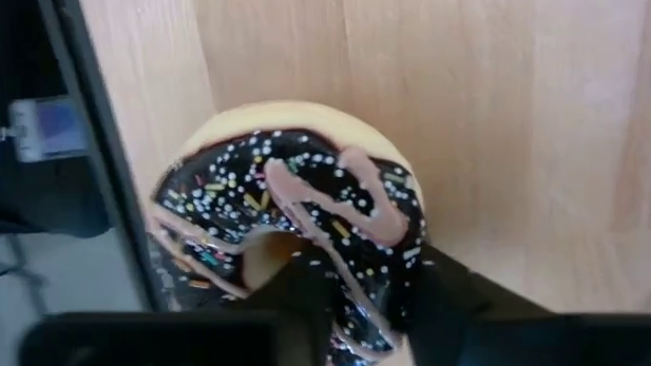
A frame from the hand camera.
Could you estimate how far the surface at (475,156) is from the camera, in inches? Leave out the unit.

3.7

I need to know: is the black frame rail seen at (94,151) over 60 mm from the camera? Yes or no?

yes

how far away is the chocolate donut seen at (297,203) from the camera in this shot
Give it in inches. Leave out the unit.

3.2

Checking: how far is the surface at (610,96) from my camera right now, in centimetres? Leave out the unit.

8.1

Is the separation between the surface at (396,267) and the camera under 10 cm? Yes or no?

yes

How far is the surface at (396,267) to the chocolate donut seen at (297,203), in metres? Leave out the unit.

0.028

